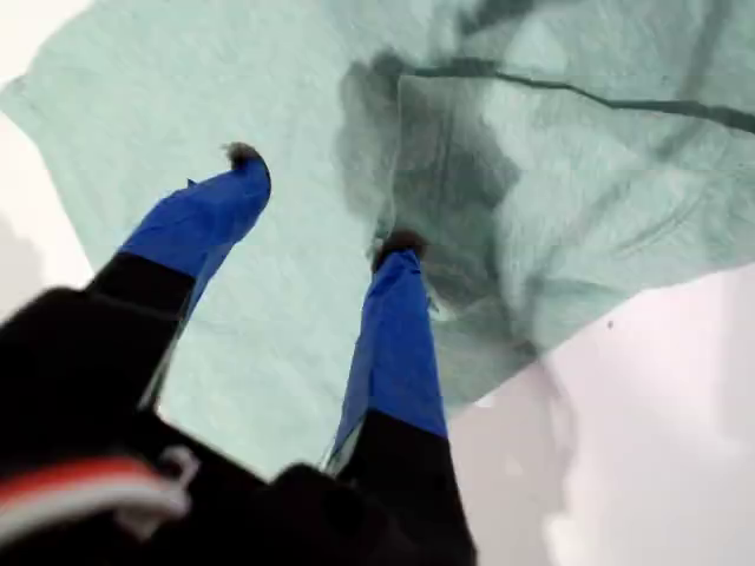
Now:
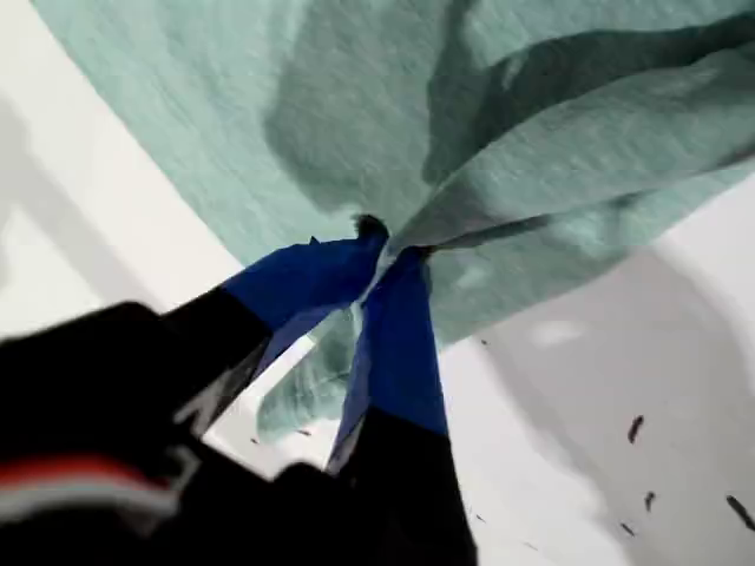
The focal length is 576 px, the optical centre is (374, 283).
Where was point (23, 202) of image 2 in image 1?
[35, 276]
